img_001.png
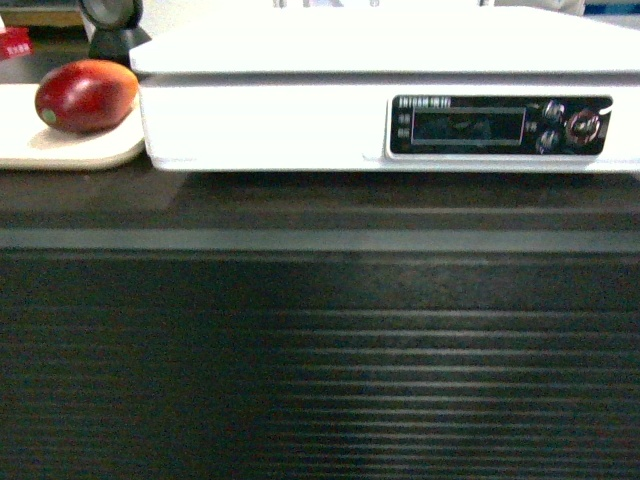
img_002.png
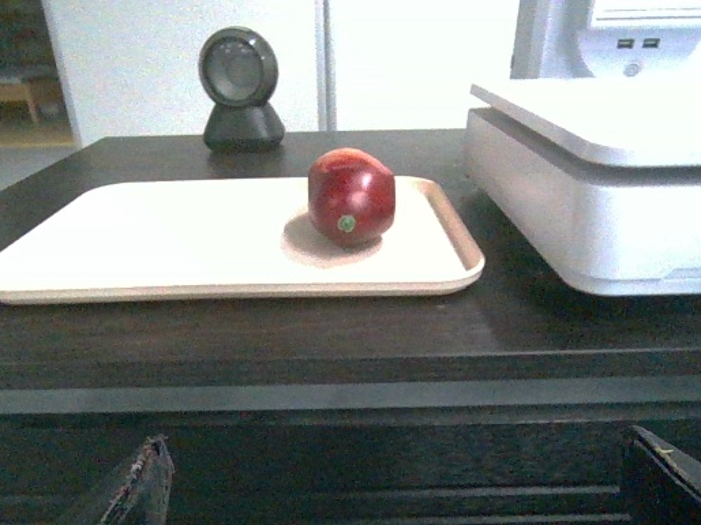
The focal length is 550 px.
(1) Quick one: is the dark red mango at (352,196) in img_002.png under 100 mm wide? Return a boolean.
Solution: true
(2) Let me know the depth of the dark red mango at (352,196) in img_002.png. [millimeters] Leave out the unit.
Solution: 350
